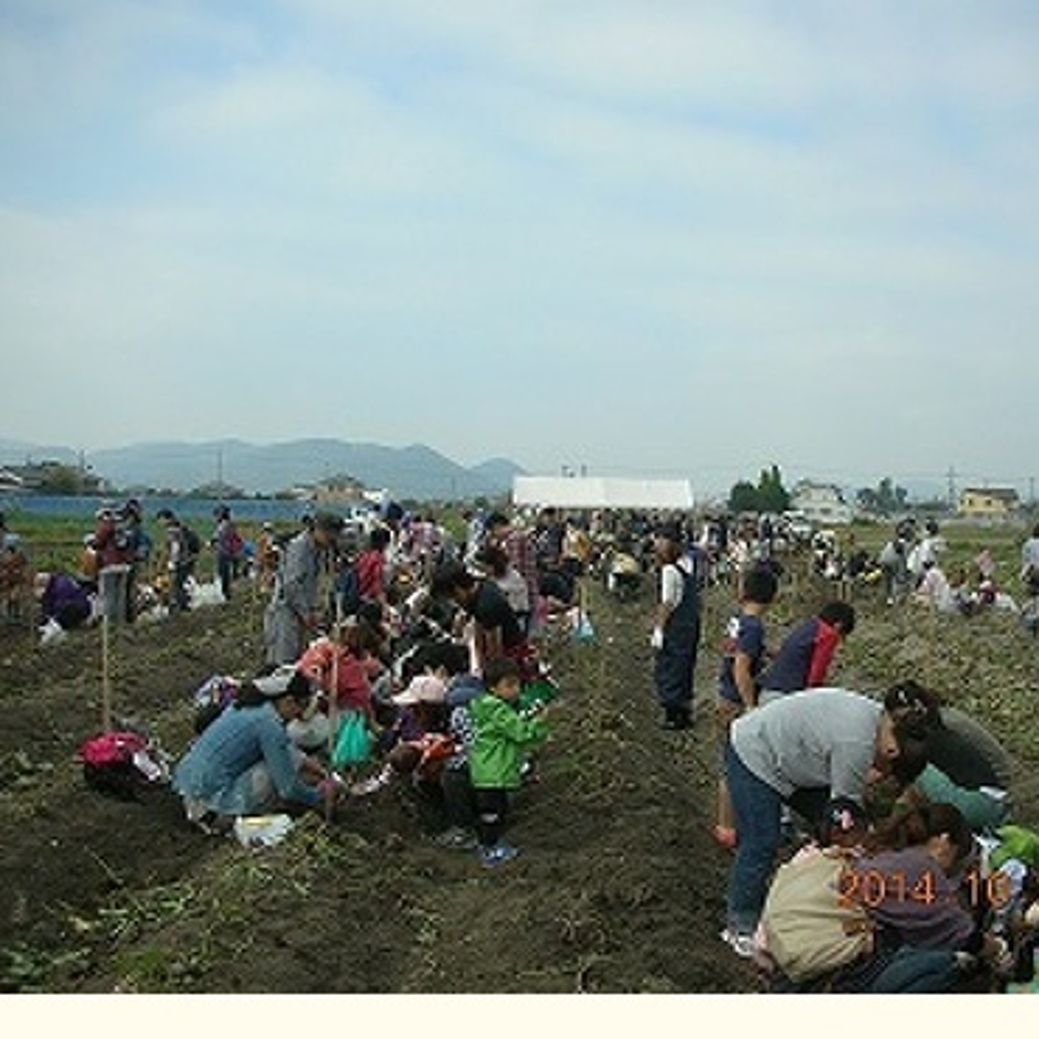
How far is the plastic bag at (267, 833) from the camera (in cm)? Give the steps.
Endpoints: (233, 833), (295, 827)
Actual size ≈ 32.3 cm
Size in pixels = √((295 - 233)² + (833 - 827)²) = 62 px
Focal length ≈ 1380 px
Depth = focal length · actual size / size in pixels = 1380 · 32.3 / 62 = 718.9 cm
